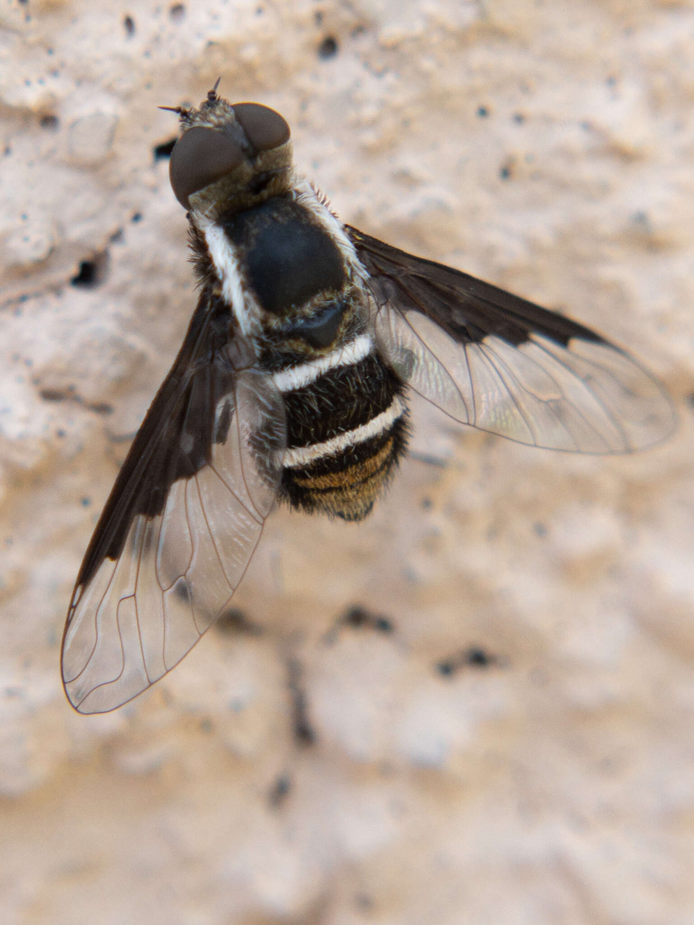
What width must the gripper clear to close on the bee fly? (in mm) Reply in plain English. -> Looks like 12 mm.
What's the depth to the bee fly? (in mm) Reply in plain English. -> Depth: 21 mm.
